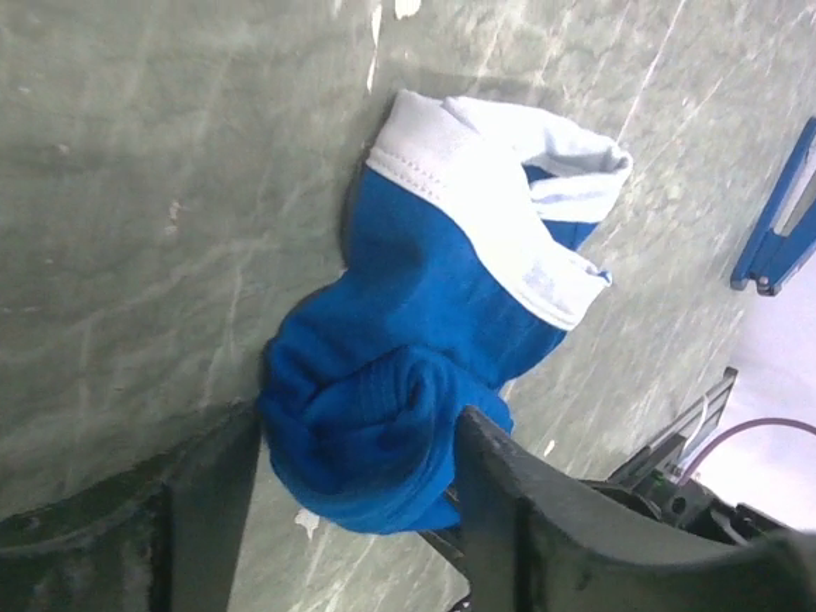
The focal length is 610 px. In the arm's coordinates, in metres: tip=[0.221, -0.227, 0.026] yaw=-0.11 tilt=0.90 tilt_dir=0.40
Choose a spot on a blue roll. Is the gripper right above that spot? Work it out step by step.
Blue roll: pixel (400, 381)
Where the gripper would land: (349, 412)
Error right in the picture: about 0.007 m
Error up in the picture: about 0.010 m
Picture right, in the arm's axes = (cos(yaw), sin(yaw)) = (cos(-0.11), sin(-0.11)) = (0.994, -0.110)
Picture up, in the arm's axes = (-sin(yaw), cos(yaw)) = (0.110, 0.994)
Move = error right * picture right + error up * picture up = 0.007 * (0.994, -0.110) + 0.010 * (0.110, 0.994) = (0.008, 0.009) m
Goal = tip + move = (0.221, -0.227) + (0.008, 0.009) = (0.229, -0.218) m
Distance to move = sqrt(0.008^2 + 0.009^2) = 0.012 m
Lined up (within 0.02 m)? 0.012 < 0.02, so yes
